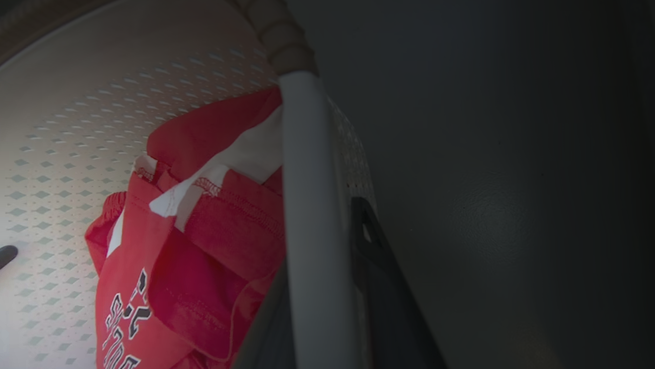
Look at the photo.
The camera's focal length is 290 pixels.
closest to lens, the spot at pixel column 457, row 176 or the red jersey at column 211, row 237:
The red jersey at column 211, row 237.
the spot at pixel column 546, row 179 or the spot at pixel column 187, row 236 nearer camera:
The spot at pixel column 187, row 236.
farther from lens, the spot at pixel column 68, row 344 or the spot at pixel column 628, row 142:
The spot at pixel column 68, row 344.
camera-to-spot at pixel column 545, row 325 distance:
0.159m.
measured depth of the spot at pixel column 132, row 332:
0.139m.
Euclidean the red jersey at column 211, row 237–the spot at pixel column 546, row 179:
0.187m.
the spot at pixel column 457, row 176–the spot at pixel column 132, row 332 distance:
0.199m.
